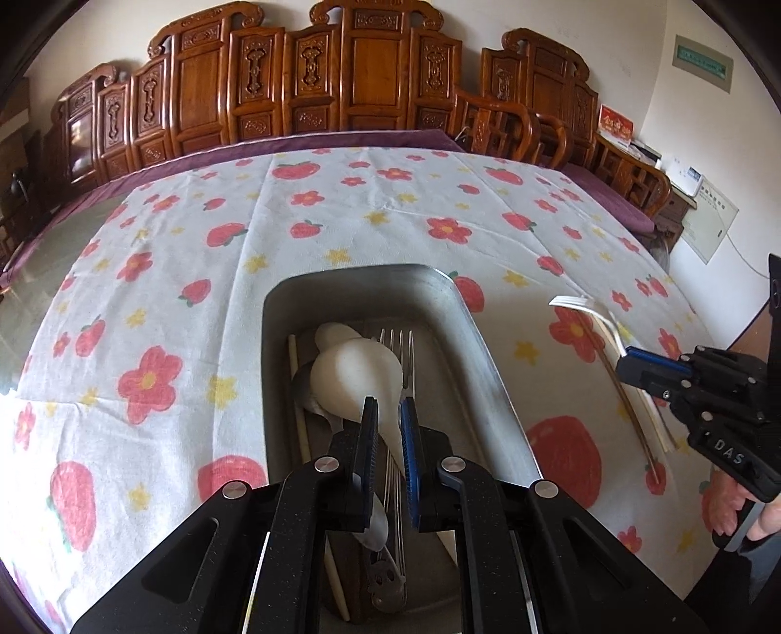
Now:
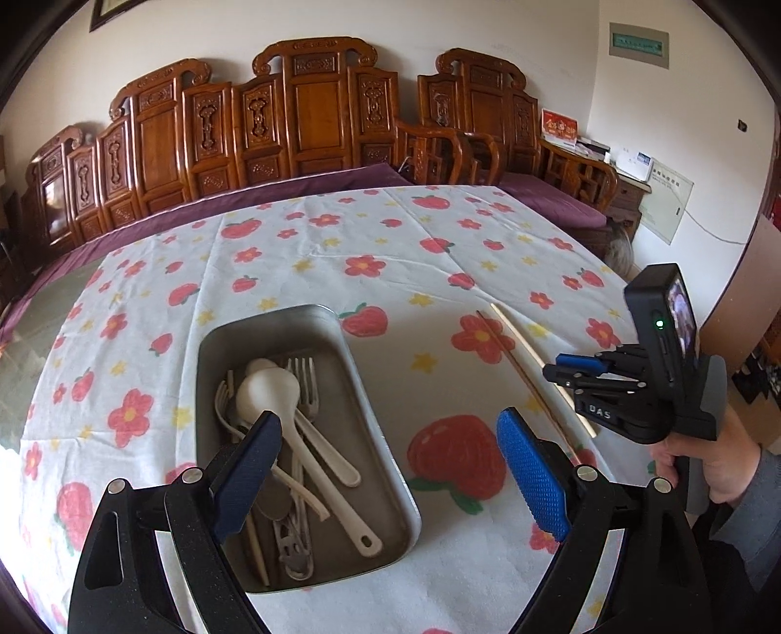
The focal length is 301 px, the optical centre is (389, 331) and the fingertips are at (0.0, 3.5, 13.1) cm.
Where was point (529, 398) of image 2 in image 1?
[619, 404]
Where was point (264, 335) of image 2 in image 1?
[348, 295]
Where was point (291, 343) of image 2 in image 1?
[378, 308]
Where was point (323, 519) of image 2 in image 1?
[420, 541]
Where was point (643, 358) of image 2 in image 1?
[736, 371]
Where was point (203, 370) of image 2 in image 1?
[266, 331]
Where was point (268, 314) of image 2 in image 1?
[362, 268]
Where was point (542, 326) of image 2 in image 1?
[625, 329]
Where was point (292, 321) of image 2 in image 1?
[389, 281]
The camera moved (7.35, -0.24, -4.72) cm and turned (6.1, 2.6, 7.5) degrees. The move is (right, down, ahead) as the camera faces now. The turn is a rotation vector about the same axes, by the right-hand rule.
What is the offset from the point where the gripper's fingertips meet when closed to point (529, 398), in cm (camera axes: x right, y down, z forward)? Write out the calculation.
Match in image 1: (619, 404)
Lens distortion: too large to triangulate
Estimated depth ≈ 25.4 cm
Right of the camera ≈ 13.0 cm
Down from the camera ≈ 6.3 cm
From the fingertips = (right, down, depth) - fingertips = (13.0, 6.3, 25.4) - (0.0, 3.5, 13.1) = (13.0, 2.8, 12.3) cm
Between the fingers? no
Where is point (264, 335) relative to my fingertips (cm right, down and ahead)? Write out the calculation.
Match in image 1: (348, 295)
Lens distortion: too large to triangulate
Estimated depth ≈ 25.3 cm
Right of the camera ≈ -11.3 cm
Down from the camera ≈ 0.3 cm
From the fingertips = (right, down, depth) - fingertips = (-11.3, 0.3, 25.3) - (0.0, 3.5, 13.1) = (-11.3, -3.2, 12.2) cm
Between the fingers? no
